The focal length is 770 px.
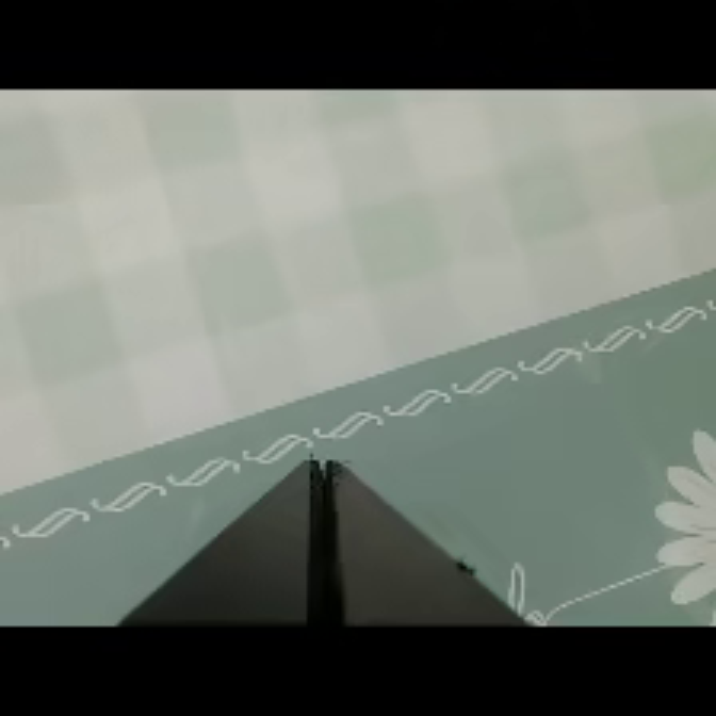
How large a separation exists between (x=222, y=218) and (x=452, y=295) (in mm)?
115

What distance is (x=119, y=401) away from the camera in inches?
13.69

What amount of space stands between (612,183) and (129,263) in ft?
0.783

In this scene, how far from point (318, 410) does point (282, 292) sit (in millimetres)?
58

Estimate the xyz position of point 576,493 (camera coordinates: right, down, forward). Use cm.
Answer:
(12.0, 6.1, 37.8)

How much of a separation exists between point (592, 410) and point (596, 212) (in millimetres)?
99

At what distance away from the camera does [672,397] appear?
386mm

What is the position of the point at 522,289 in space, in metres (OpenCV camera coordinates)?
(0.092, -0.040, 0.376)

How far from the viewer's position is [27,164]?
343mm

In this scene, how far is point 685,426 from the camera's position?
387mm

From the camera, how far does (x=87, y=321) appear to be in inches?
13.62

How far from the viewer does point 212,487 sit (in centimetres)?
35.3

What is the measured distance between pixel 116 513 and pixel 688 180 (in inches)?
12.76

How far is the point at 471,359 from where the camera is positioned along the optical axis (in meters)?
0.372

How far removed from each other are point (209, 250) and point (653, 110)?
23.4 centimetres

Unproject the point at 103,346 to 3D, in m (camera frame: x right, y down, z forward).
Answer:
(-0.104, -0.011, 0.347)

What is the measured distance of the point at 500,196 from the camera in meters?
0.375

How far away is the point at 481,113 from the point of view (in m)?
0.374
